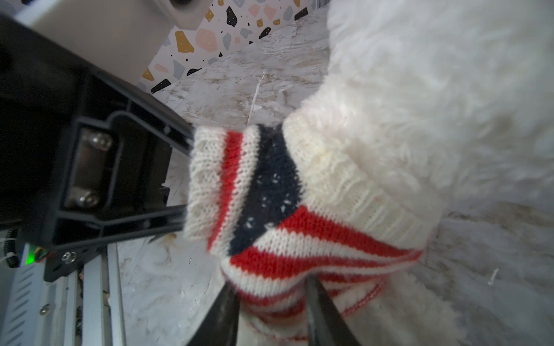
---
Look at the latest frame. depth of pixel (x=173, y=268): 22.3 centimetres
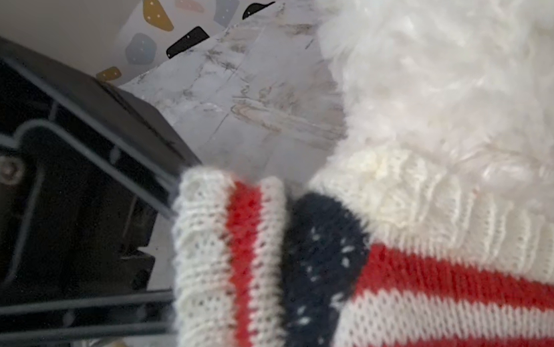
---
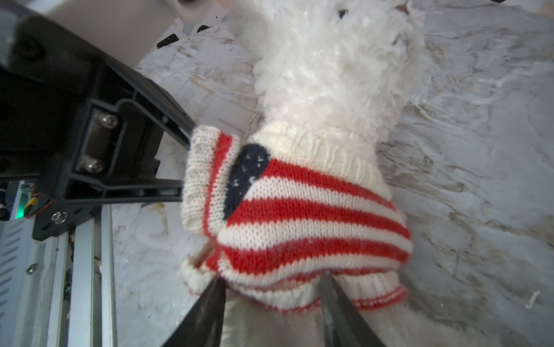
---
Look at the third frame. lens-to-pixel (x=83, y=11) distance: 8.6 centimetres
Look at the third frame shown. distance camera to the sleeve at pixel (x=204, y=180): 8.8 centimetres
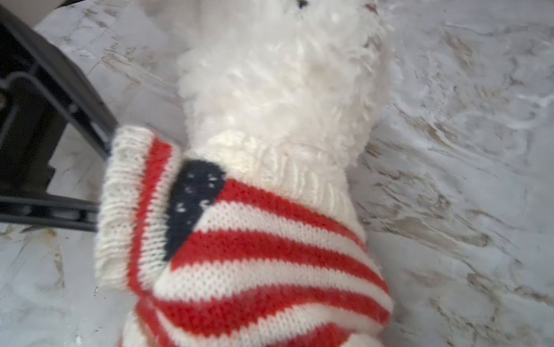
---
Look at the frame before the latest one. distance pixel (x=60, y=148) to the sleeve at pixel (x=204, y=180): 6.2 centimetres
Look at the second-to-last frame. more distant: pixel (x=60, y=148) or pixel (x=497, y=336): pixel (x=497, y=336)
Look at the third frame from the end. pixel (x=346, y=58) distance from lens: 12.9 centimetres
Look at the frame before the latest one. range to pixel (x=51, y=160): 8.4 centimetres
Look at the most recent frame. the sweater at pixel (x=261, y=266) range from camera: 10.3 centimetres
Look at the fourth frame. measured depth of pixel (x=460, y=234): 25.3 centimetres
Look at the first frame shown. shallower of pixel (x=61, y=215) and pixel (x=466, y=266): pixel (x=61, y=215)
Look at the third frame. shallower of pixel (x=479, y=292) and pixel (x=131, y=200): pixel (x=131, y=200)
